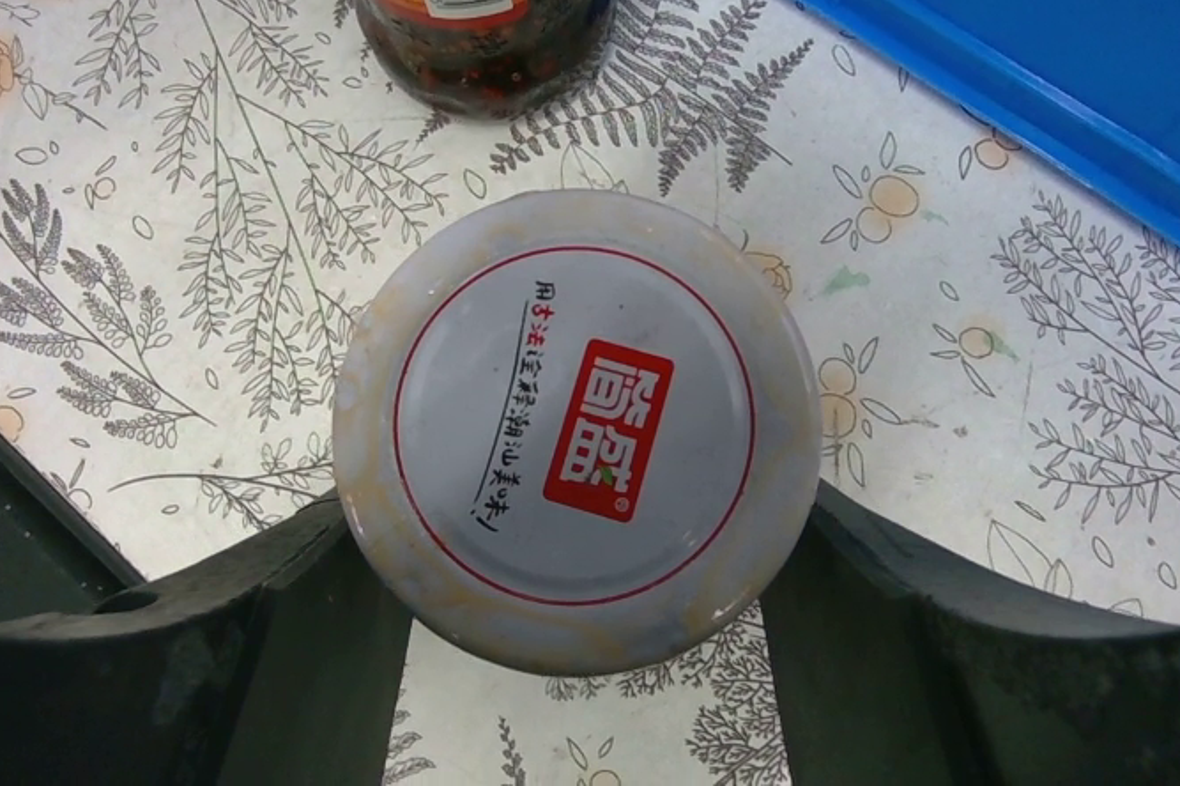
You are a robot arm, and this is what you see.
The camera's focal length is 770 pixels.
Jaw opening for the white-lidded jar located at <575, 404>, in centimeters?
About 6.0 cm, judging by the image.
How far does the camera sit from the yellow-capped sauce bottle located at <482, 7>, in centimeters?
Depth: 16.5 cm.
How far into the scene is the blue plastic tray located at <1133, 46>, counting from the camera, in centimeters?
Maybe 16.0 cm.
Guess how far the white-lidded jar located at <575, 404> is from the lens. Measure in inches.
3.7 in.
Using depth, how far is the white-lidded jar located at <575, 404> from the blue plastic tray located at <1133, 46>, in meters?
roughly 0.153 m
